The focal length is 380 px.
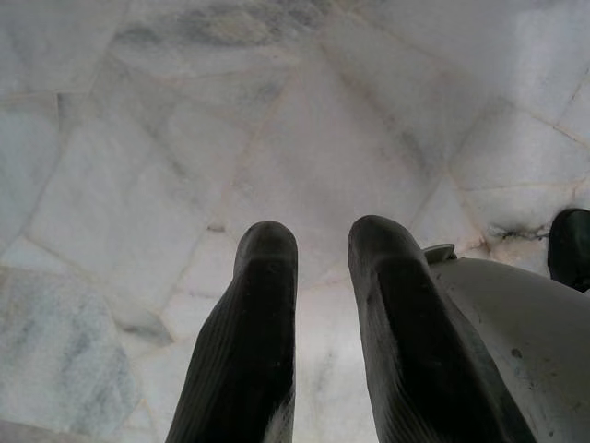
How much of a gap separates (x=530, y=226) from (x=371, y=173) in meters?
0.265

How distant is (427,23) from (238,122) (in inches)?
13.67

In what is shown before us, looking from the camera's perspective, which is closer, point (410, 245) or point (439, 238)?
point (410, 245)

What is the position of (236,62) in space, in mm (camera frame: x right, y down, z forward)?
(-107, -273, 641)

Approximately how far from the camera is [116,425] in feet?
2.380

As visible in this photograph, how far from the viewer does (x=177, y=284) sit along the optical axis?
685 mm

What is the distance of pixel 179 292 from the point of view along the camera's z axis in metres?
0.685

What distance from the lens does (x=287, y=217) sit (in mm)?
648

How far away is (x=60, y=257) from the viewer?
714mm

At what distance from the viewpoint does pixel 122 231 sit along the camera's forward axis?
69.2cm

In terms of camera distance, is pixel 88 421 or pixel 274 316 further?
pixel 88 421

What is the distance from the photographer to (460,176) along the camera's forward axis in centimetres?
60.9

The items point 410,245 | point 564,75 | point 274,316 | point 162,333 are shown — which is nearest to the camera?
point 274,316

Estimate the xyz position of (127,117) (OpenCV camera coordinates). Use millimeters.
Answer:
(-309, -188, 675)

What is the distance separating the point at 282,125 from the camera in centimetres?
63.8

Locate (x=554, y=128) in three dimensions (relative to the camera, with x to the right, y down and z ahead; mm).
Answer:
(401, -146, 588)

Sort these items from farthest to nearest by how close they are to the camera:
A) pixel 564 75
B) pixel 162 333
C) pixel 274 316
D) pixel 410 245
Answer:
pixel 162 333 > pixel 564 75 > pixel 410 245 > pixel 274 316

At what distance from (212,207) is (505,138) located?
49.8cm

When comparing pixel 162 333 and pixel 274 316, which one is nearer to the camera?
pixel 274 316

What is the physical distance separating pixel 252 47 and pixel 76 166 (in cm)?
39.0

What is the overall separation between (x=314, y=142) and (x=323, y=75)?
0.112 metres

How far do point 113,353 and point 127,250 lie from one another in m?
0.203

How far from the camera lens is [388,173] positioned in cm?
62.2
